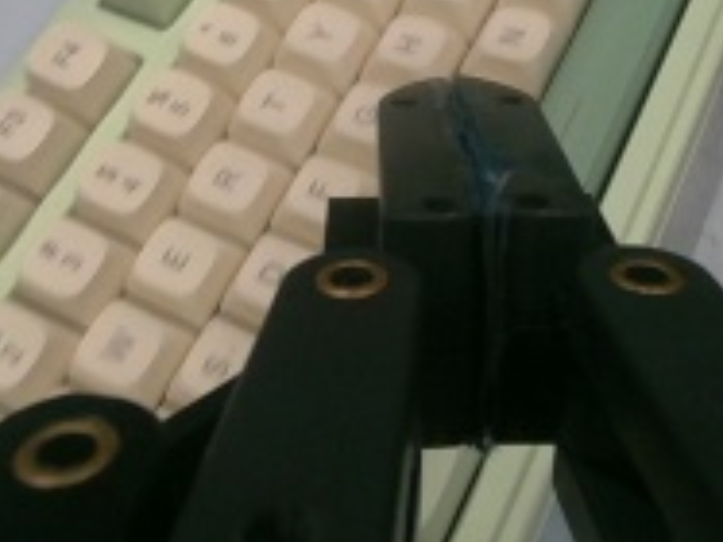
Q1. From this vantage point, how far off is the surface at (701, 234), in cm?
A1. 17.3

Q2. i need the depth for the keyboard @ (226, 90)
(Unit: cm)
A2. 17.5

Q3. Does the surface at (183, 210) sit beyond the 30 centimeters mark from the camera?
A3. nope

